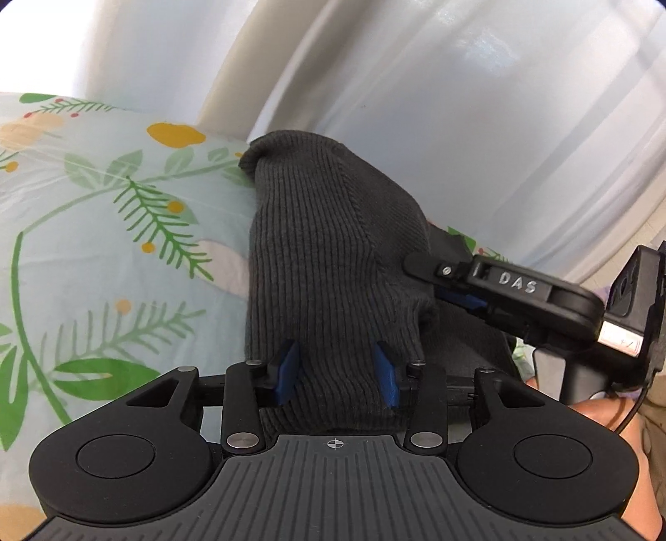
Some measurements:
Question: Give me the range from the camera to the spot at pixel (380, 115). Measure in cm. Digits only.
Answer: 35.0

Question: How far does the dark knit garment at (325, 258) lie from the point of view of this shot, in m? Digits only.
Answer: 0.159

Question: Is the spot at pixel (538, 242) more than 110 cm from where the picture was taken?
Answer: no

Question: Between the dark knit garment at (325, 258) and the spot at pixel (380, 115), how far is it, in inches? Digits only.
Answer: 10.9

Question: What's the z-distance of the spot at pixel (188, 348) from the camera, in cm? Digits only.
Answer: 15.7

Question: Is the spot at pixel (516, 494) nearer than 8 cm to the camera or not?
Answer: yes

